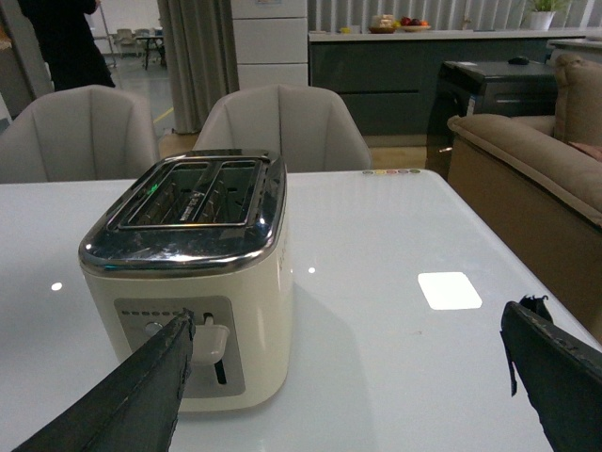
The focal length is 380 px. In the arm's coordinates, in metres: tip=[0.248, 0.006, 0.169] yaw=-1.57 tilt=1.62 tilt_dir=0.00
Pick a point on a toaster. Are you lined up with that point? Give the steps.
Toaster: at (189, 283)
Spot straight below the gripper: below the picture
Offset right in the picture ≈ -0.085 m
Offset up in the picture ≈ 0.126 m
Picture right, in the arm's axes = (cos(yaw), sin(yaw)) = (cos(-1.57), sin(-1.57)) = (0.001, -1.000)
Picture up, in the arm's axes = (-sin(yaw), cos(yaw)) = (1.000, 0.001)
Move = offset right * picture right + offset up * picture up = -0.085 * (0.001, -1.000) + 0.126 * (1.000, 0.001) = (0.126, 0.085) m
New position = tip + move = (0.248, 0.006) + (0.126, 0.085) = (0.374, 0.091) m
Distance to move = sqrt(0.126^2 + 0.085^2) = 0.152 m
Lined up (within 0.02 m)? 0.152 >= 0.02, so no
